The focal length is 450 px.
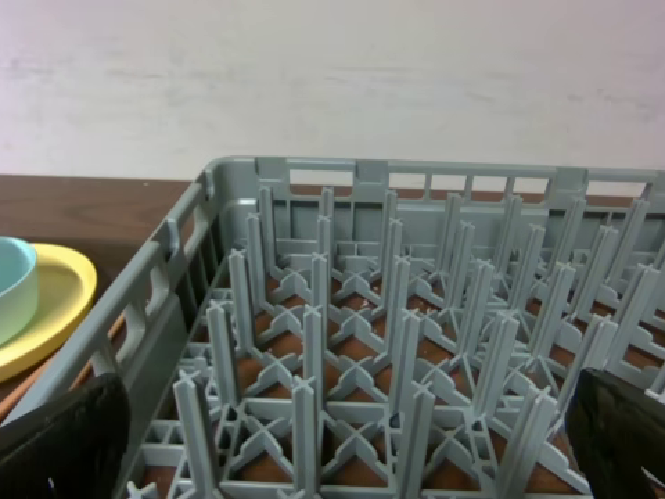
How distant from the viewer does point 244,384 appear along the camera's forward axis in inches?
12.14

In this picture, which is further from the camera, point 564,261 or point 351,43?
point 351,43

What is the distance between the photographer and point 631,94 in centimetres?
53.9

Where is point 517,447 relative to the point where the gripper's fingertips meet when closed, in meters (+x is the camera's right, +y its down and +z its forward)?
(0.092, 0.066, 0.131)

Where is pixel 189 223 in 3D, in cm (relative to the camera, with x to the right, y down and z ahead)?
(-12.1, -2.2, 38.3)

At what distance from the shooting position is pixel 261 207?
1.312 ft

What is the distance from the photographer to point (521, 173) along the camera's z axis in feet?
1.345

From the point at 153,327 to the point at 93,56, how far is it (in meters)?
0.438

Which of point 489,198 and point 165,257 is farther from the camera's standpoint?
point 489,198

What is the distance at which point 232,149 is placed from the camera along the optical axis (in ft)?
1.987

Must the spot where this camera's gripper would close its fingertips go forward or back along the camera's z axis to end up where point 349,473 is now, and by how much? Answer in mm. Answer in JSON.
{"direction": "forward", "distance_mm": 157}

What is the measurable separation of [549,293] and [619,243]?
5.44 inches

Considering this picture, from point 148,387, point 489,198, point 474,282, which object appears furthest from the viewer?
point 489,198

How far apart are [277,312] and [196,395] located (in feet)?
0.553

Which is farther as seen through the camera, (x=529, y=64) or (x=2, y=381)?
(x=529, y=64)

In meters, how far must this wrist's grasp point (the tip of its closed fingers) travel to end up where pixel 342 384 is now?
0.209

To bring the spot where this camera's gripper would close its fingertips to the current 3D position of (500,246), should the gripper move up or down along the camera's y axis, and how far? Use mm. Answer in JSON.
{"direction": "up", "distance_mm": 38}

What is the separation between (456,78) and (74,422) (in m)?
0.560

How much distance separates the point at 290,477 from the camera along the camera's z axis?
25.0 cm

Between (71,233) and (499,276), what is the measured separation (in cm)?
44.9

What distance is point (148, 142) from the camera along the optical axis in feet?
1.990

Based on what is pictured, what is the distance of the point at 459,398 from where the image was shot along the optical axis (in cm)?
28.9

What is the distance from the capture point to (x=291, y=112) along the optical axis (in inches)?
22.75

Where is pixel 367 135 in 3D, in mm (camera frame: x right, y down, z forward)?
(46, -149, 587)

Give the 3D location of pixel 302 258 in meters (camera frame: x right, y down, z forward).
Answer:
(-0.028, 0.009, 0.430)

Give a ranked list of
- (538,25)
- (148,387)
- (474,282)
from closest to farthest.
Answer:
(148,387) < (474,282) < (538,25)

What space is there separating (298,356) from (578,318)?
24.2 cm
